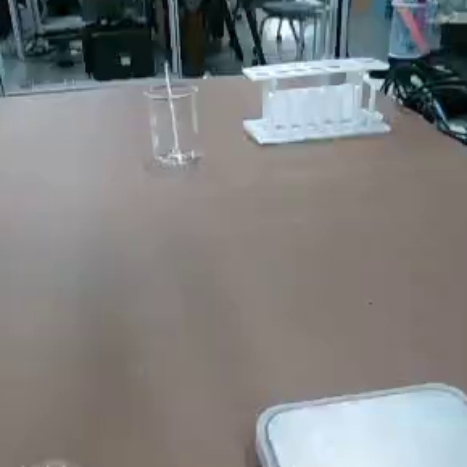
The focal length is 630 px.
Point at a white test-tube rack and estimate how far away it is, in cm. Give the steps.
Pixel: (298, 113)
Opposite edges: (312, 62), (318, 139)
Size in pixels = √((318 − 312)² + (139 − 62)²) = 77 px
Physical size ≈ 11.7 cm
Distance = focal length × physical size ÷ size in pixels = 630 × 11.7 ÷ 77 = 95.7 cm
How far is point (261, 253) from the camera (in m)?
0.668
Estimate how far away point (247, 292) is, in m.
0.602
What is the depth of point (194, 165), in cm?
90.2
